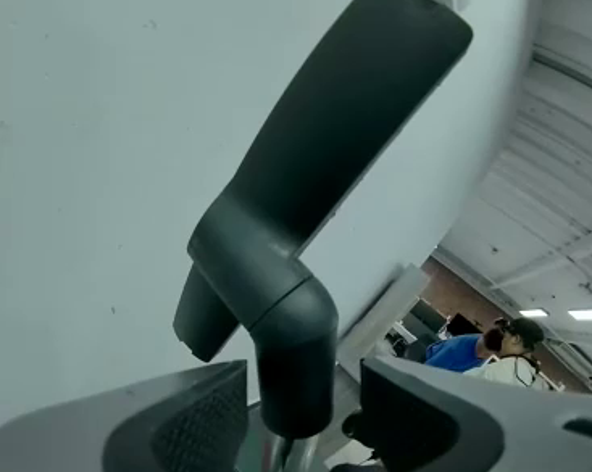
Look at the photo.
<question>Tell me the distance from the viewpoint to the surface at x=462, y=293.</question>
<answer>520.6cm</answer>
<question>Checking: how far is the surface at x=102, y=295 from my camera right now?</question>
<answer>24.4cm</answer>
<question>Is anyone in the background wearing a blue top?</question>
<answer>Yes</answer>
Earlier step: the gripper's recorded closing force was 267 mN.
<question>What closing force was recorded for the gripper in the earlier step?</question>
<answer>267 mN</answer>
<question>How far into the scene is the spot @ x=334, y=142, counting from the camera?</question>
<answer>7.9cm</answer>
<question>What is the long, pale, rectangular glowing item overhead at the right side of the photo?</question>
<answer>A ceiling light</answer>
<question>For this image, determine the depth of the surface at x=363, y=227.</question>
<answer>62.2cm</answer>
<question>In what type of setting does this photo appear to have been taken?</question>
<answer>A large indoor workspace</answer>
